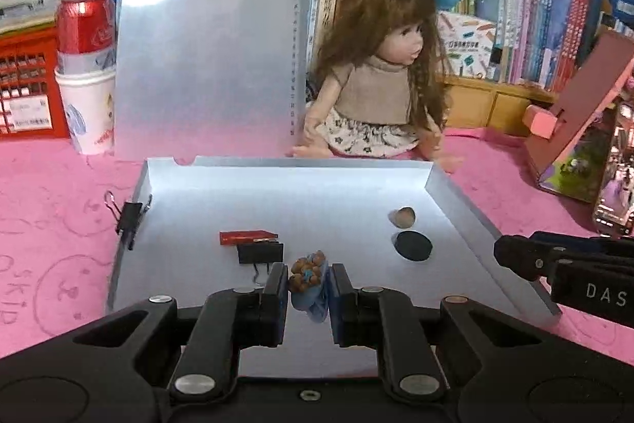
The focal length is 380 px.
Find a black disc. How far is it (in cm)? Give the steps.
Location: (412, 245)
Endpoints: (395, 237), (429, 254)
Size in pixels = √((429 − 395)² + (254 − 237)²) = 38 px
True size ≈ 3.3 cm
Depth = focal length × true size / size in pixels = 380 × 3.3 / 38 = 33.0 cm
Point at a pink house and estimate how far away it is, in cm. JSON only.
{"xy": [584, 114], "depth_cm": 40.2}
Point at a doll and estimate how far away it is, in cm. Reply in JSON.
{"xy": [382, 83], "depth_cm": 44.2}
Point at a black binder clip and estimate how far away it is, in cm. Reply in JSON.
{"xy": [260, 253], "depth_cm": 27.7}
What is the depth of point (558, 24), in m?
0.573
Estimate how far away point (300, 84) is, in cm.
44.3
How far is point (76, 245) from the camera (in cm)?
26.4
